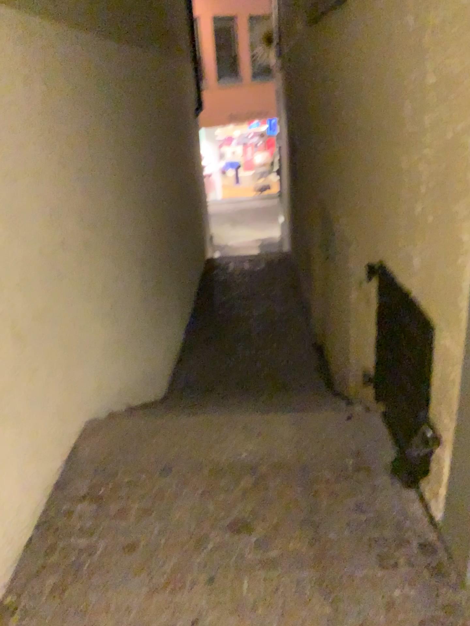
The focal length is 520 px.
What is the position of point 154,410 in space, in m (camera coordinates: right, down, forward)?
(-0.42, 0.55, 2.74)

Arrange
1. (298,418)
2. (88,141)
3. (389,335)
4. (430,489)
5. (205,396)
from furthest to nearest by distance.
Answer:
(205,396) > (88,141) > (298,418) > (389,335) > (430,489)

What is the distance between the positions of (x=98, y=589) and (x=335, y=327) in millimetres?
2710

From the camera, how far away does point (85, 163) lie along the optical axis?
2535 mm

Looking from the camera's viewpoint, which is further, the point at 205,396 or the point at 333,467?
the point at 205,396

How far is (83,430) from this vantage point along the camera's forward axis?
7.54ft

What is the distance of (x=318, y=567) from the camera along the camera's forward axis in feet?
5.12

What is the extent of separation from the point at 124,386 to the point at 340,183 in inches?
68.7

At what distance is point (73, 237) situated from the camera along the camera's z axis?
2.33 meters

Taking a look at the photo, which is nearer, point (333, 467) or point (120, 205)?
point (333, 467)

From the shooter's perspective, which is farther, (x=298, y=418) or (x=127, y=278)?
(x=127, y=278)

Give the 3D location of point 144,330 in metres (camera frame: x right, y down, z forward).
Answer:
(-0.61, 0.16, 3.54)

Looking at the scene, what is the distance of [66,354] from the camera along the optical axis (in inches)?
84.9

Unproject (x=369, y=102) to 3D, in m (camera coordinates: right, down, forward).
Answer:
(0.56, -0.85, 2.17)

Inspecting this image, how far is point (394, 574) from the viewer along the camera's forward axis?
151 cm

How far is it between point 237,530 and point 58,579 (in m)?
0.57

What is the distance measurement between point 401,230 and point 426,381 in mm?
548

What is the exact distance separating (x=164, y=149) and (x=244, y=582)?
158 inches

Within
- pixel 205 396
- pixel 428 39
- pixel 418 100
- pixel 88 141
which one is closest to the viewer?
pixel 428 39

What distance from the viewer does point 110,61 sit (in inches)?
120

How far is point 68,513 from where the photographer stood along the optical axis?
184 centimetres

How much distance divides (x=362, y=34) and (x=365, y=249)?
0.94 metres

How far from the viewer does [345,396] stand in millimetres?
3490
